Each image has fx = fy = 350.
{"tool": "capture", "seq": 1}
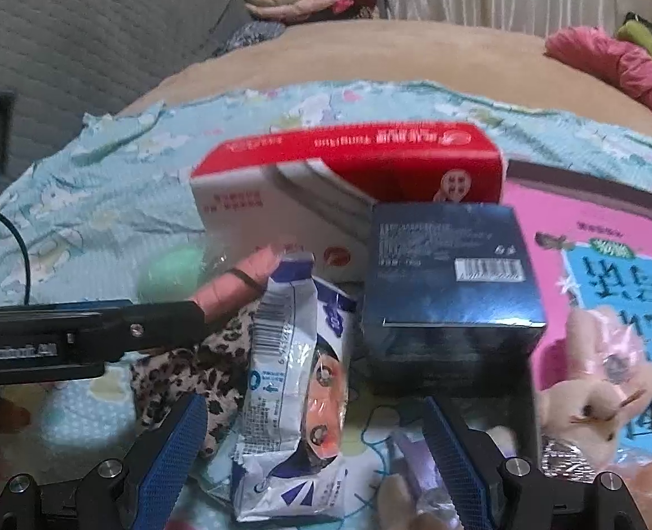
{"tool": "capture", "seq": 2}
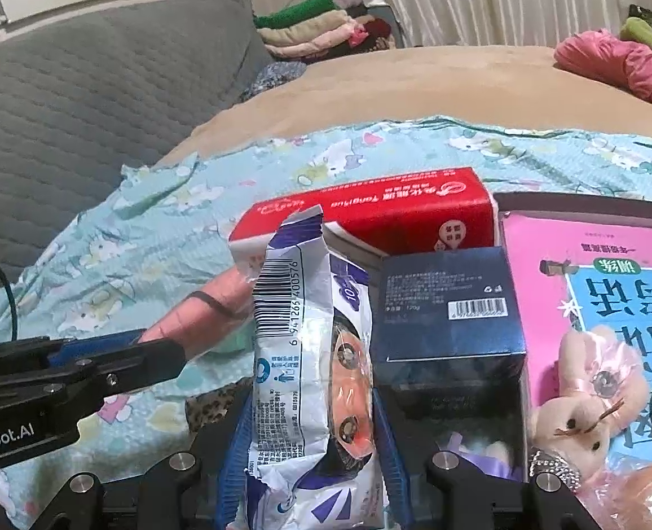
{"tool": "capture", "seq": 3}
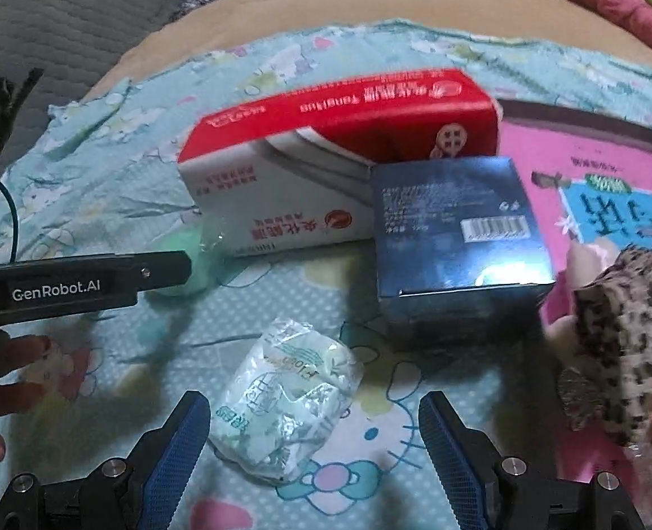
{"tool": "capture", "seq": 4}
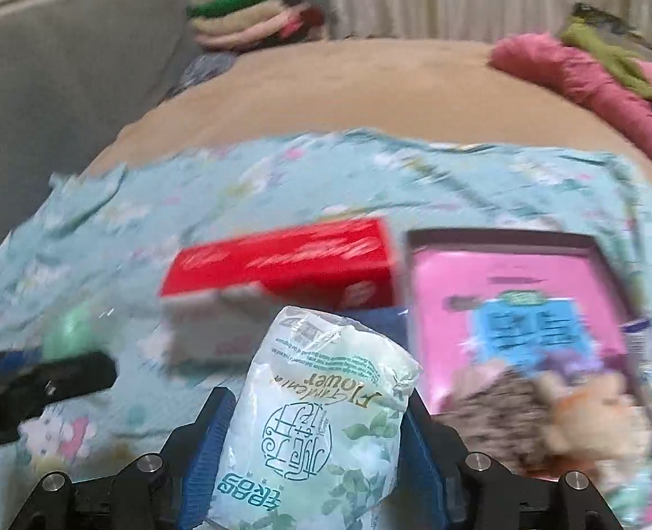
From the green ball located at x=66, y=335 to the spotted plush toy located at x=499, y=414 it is 22.2 centimetres.
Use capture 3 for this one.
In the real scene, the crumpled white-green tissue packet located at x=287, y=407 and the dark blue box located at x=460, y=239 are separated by 10.5 centimetres, point to point.
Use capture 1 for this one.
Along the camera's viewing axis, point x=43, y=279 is 27.9 centimetres out.
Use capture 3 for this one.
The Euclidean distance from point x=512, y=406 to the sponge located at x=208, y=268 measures 19.2 centimetres.
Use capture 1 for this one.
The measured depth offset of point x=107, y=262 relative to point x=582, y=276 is 8.5 centimetres.
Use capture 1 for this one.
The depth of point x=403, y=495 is 11.7 centimetres.
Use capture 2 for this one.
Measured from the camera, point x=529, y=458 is 11.9 centimetres away.
